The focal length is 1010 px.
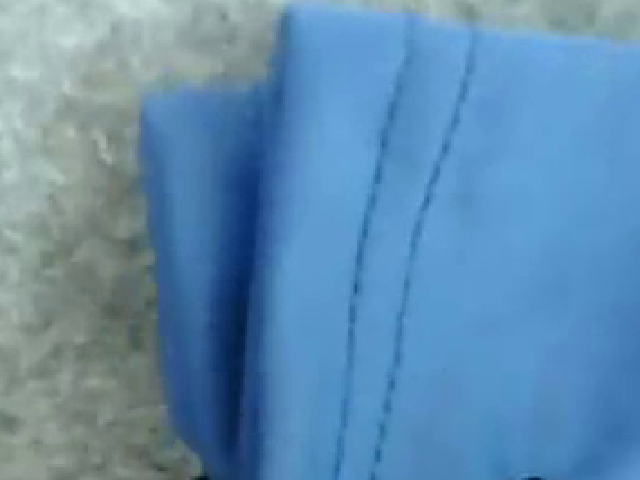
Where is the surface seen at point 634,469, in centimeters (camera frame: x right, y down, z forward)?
(3.6, 2.6, 11.4)

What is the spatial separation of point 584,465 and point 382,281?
0.034 metres

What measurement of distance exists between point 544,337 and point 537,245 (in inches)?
0.43

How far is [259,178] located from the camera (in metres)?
0.096

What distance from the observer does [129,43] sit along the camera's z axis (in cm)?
9.5

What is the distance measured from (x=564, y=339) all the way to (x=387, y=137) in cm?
3.1

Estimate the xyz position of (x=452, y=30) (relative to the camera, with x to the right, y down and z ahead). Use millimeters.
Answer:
(12, -20, 97)

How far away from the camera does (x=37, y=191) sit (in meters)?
0.100

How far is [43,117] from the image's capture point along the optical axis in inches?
3.81

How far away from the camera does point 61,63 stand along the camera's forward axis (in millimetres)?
95

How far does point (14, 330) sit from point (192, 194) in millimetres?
25

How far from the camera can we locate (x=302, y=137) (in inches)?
3.70

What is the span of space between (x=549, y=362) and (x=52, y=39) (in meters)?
0.061

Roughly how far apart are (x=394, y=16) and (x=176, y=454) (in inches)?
2.07

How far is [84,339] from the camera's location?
0.107m

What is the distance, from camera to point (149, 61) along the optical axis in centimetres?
9.6

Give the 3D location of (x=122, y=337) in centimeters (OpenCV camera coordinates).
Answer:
(-2.1, 1.0, 10.7)

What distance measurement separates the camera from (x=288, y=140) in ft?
0.308
